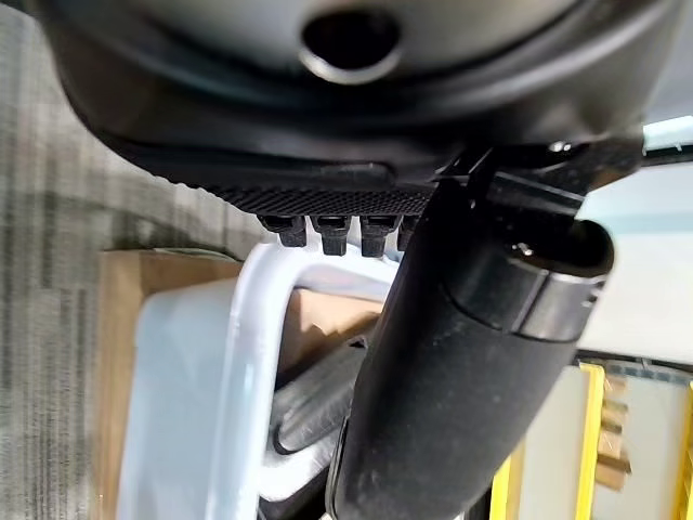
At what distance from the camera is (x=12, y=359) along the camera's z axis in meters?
0.46

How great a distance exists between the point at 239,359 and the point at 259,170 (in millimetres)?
190

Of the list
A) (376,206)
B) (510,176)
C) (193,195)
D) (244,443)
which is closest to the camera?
(510,176)

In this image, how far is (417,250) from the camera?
63mm

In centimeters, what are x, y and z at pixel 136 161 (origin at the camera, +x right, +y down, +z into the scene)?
(-4.2, -2.1, 6.1)

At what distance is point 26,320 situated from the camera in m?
0.46

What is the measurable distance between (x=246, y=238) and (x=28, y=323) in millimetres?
369

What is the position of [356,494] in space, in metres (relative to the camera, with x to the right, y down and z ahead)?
(-0.001, 0.052, 0.077)

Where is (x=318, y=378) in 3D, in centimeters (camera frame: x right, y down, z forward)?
(-4.2, 10.2, 32.1)

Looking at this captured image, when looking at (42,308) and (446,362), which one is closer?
(446,362)

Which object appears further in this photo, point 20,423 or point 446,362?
point 20,423

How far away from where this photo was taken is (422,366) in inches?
2.48

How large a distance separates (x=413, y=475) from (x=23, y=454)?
2.228ft

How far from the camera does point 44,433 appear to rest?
1.595 feet

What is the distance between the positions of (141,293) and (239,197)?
43.6 cm

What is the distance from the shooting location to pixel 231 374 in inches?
9.03

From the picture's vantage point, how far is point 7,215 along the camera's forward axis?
443mm

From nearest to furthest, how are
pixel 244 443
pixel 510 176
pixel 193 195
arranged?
1. pixel 510 176
2. pixel 244 443
3. pixel 193 195

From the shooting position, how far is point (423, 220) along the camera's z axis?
0.06 metres

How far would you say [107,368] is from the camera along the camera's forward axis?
0.50 metres

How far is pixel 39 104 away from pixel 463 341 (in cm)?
67.5
